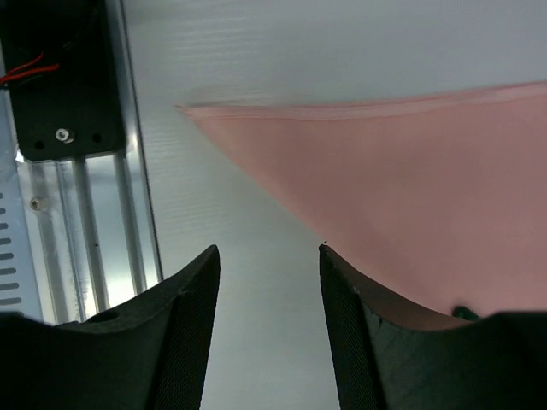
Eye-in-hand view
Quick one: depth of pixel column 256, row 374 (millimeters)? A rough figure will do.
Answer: Around 260 millimeters.
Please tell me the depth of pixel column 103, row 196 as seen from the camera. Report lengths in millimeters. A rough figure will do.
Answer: Around 248 millimeters.
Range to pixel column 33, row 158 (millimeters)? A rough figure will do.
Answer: Around 235 millimeters.
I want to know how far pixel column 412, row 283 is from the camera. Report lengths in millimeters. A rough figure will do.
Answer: Around 259 millimeters.
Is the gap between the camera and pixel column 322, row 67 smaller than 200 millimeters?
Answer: No.
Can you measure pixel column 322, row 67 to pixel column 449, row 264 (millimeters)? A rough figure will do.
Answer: Around 181 millimeters.
